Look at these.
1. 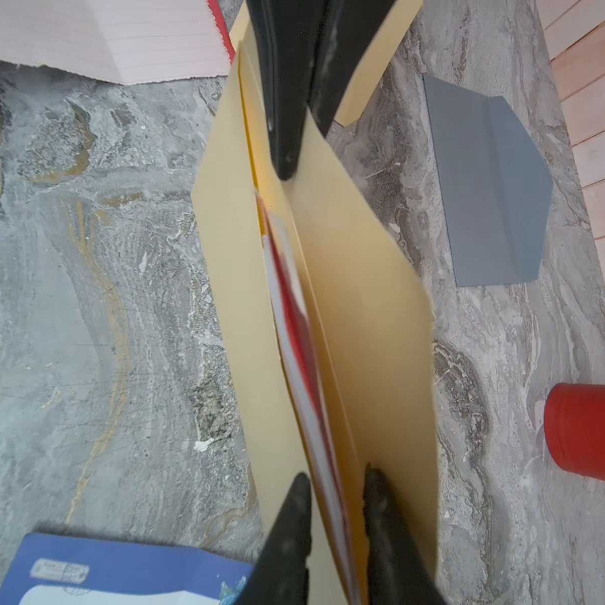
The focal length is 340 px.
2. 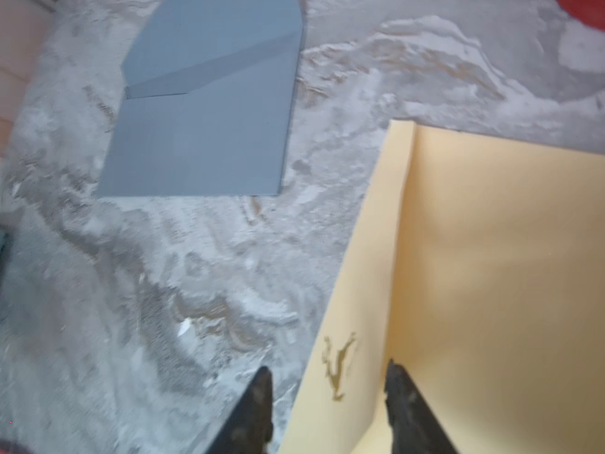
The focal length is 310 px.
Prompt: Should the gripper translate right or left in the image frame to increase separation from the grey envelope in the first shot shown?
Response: left

